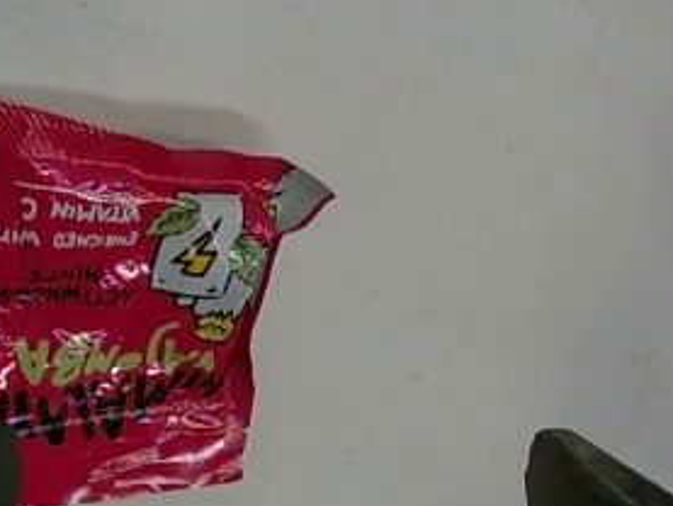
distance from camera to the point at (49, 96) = 0.202 metres
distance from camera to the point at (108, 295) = 0.222 metres
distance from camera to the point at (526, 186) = 0.349 metres
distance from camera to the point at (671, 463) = 0.605 metres
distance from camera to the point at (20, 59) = 0.194 metres
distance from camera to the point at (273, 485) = 0.315 metres
